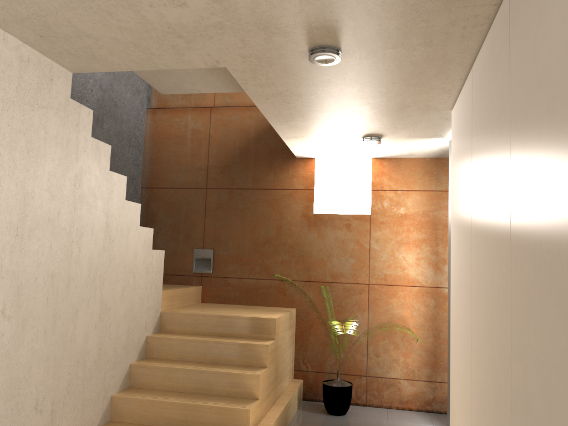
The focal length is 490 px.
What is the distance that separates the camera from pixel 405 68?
2791 mm

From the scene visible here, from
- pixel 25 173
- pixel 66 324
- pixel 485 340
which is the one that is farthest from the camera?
pixel 66 324

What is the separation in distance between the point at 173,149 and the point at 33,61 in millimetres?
2886

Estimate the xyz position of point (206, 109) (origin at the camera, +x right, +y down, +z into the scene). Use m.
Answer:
(-0.88, -1.17, 5.58)

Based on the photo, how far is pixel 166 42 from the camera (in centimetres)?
258

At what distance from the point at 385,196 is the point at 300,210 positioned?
90 cm

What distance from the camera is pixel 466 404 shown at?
105 inches

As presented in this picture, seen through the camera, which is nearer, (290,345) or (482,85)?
(482,85)

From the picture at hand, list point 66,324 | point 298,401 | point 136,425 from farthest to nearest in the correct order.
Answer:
point 298,401 > point 136,425 > point 66,324

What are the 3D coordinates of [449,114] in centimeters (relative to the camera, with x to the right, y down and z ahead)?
(121, -72, 360)

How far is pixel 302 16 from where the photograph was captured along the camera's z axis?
2250 millimetres

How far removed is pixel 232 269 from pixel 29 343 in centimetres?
273

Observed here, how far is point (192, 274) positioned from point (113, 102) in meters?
1.98

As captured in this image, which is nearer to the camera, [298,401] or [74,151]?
[74,151]

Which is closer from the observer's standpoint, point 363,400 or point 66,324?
point 66,324

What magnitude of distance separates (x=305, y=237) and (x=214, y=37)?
300cm

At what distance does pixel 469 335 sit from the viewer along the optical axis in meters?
2.62

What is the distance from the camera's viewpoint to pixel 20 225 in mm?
2652

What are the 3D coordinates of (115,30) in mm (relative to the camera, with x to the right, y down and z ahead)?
(-846, -913, 2464)

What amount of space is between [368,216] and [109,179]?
266 cm

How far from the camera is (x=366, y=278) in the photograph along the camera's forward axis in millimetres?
5042

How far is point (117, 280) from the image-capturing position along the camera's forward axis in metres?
3.64

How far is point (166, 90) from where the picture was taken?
166 inches
